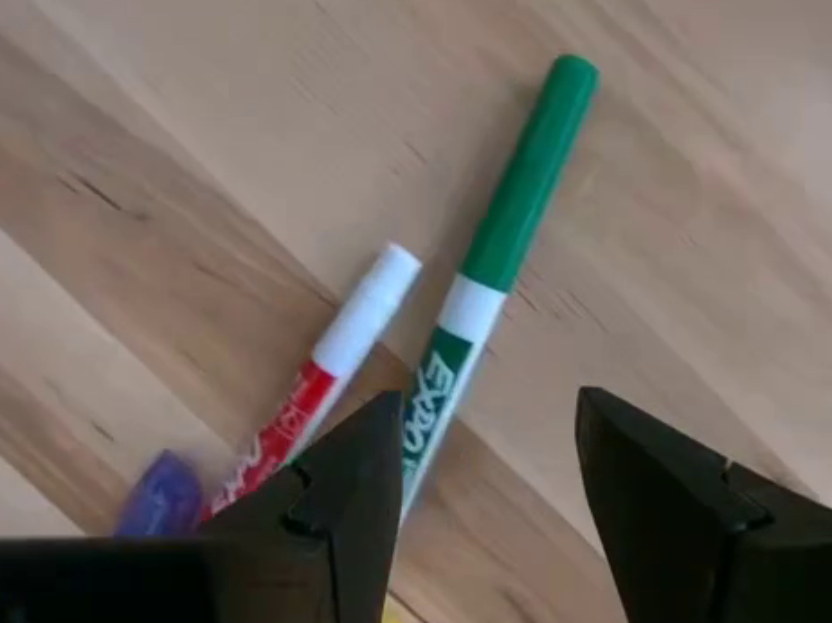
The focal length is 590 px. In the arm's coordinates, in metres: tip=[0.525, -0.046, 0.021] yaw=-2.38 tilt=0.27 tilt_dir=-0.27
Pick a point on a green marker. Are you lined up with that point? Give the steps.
Green marker: at (497, 258)
Where the gripper would land: (499, 385)
Error right in the image: about -0.001 m
Error up in the image: about 0.028 m
Image right, in the arm's axes = (cos(yaw), sin(yaw)) = (cos(-2.38), sin(-2.38)) = (-0.724, -0.690)
Image up, in the arm's axes = (-sin(yaw), cos(yaw)) = (0.690, -0.724)
Move = error right * image right + error up * image up = -0.001 * (-0.724, -0.690) + 0.028 * (0.690, -0.724) = (0.020, -0.020) m
Goal = tip + move = (0.525, -0.046) + (0.020, -0.020) = (0.545, -0.066) m
Distance to move = sqrt(0.020^2 + (-0.020)^2) = 0.028 m
Lined up (within 0.02 m)? 0.028 >= 0.02, so no
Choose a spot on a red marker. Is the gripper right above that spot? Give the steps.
Red marker: at (328, 377)
Where the gripper would land: (499, 385)
Error right in the image: about -0.037 m
Error up in the image: about 0.002 m
Image right, in the arm's axes = (cos(yaw), sin(yaw)) = (cos(-2.38), sin(-2.38)) = (-0.724, -0.690)
Image up, in the arm's axes = (-sin(yaw), cos(yaw)) = (0.690, -0.724)
Move = error right * image right + error up * image up = -0.037 * (-0.724, -0.690) + 0.002 * (0.690, -0.724) = (0.028, 0.024) m
Goal = tip + move = (0.525, -0.046) + (0.028, 0.024) = (0.553, -0.022) m
Distance to move = sqrt(0.028^2 + 0.024^2) = 0.037 m
Lined up (within 0.02 m)? 0.037 >= 0.02, so no
